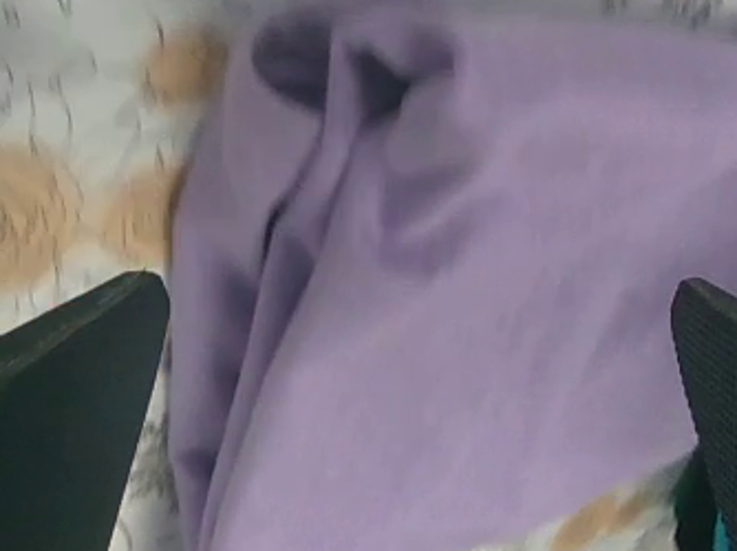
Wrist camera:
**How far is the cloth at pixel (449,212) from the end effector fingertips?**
3.7 cm.

